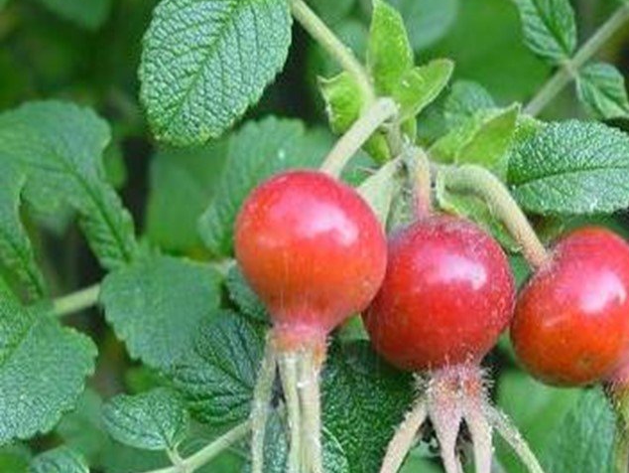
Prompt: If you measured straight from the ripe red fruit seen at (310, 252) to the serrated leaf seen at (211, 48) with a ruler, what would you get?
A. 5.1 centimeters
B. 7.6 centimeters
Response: A

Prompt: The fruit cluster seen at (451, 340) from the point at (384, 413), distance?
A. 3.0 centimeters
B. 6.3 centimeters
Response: A

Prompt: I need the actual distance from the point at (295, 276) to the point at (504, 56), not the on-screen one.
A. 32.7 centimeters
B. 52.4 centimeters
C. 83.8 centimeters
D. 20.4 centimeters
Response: D

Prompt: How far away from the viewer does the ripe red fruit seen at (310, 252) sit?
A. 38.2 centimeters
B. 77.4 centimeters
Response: A

